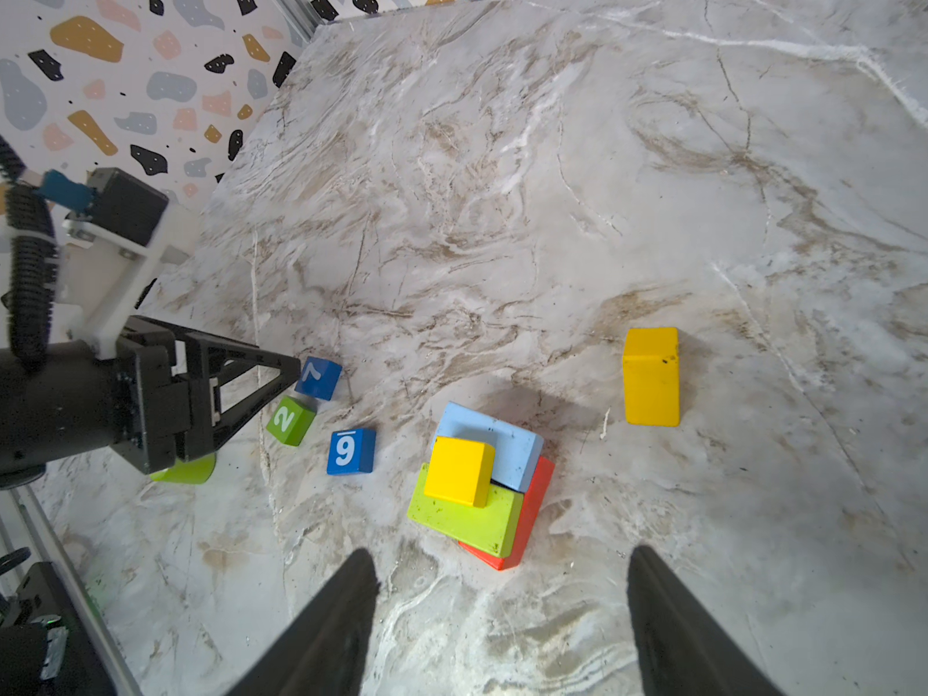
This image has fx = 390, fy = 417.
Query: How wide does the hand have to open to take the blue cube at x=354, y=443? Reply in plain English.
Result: Measured across, the blue cube at x=354, y=443 comes to 1.3 in.
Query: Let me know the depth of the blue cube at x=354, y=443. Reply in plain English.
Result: From the look of it, the blue cube at x=354, y=443 is 11.3 in from the camera.
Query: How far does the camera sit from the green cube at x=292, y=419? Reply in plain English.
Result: The green cube at x=292, y=419 is at a depth of 12.6 in.
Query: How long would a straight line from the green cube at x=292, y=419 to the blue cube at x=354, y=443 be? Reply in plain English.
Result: The vector from the green cube at x=292, y=419 to the blue cube at x=354, y=443 has a length of 2.8 in.
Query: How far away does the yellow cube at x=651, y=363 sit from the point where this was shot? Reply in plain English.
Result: From the lens, the yellow cube at x=651, y=363 is about 8.5 in away.
